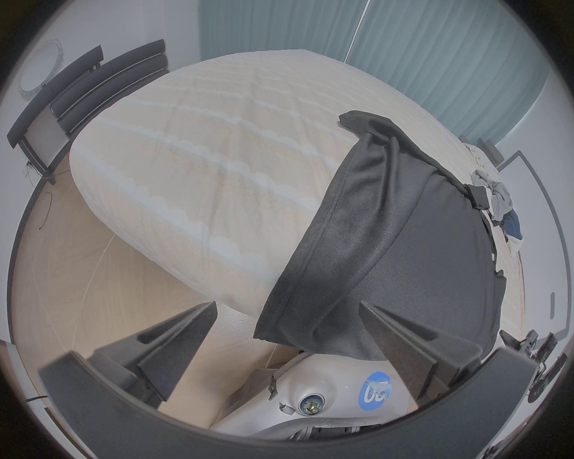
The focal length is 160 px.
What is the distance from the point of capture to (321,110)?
0.238 metres

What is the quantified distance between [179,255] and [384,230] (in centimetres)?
19.6

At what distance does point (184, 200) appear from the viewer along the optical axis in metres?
0.129

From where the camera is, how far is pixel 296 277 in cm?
12.2

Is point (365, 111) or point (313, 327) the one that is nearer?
point (313, 327)

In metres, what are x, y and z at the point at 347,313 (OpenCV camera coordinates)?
(0.052, 0.072, 0.118)

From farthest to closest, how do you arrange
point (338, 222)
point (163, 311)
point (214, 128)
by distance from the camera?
point (163, 311)
point (214, 128)
point (338, 222)

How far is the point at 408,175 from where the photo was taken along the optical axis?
0.192 metres

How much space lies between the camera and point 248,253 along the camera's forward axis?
0.407ft

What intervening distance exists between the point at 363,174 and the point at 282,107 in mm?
176

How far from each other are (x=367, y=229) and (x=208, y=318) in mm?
149

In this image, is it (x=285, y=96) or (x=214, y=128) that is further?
(x=285, y=96)

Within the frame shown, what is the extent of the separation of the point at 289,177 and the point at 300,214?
4.4 cm

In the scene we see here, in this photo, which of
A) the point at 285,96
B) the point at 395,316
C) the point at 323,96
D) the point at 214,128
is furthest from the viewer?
the point at 323,96

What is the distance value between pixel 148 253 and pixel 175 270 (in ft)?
0.150

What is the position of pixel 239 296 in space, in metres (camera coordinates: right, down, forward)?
(-0.041, 0.058, 0.125)

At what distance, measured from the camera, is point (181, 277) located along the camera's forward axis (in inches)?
5.75

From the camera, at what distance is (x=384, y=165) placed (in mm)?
195

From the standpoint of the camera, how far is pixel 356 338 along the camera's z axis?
0.386 ft

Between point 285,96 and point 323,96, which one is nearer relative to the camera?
point 285,96

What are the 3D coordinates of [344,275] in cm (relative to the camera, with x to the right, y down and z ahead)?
(4.9, 3.9, 12.2)

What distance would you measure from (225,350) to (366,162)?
0.615 m

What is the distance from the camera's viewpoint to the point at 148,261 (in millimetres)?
455
